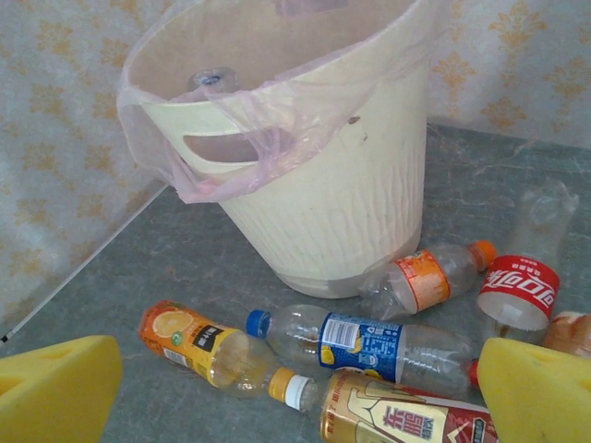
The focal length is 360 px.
Which of these is closer to the viewer: the point at (294, 70) or the point at (506, 25)?
the point at (294, 70)
Please compare the point at (271, 341) and the point at (60, 299) and say which is nearer to the camera.
the point at (271, 341)
The point at (534, 400) nearer to the lens than the point at (326, 163)?
yes
how far apart the point at (271, 341) and the point at (294, 70)
approximately 30.0 centimetres
Check whether the distance from the camera to the point at (219, 162) is below 60 centimetres.
yes
What is the distance between the point at (326, 163) and the point at (534, 400), measured point to point?
approximately 20.3 centimetres
Give an estimate of the distance between the point at (60, 299) and the point at (506, 25).
approximately 76.2 centimetres
